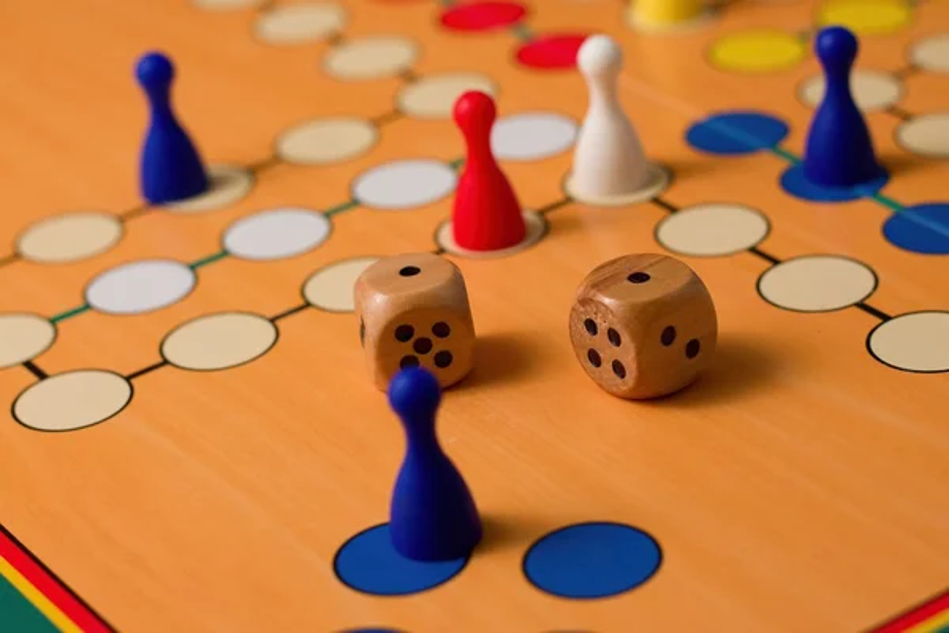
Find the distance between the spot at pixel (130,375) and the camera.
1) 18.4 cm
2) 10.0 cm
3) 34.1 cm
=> 3
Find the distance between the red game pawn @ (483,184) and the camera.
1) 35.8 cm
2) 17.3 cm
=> 1
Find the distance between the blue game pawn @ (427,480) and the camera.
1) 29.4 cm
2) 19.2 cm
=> 1
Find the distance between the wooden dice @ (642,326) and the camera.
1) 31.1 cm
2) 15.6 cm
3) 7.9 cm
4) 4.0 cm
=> 1
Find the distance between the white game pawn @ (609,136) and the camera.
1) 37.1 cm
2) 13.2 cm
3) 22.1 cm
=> 1
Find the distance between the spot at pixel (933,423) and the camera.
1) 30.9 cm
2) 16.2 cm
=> 1
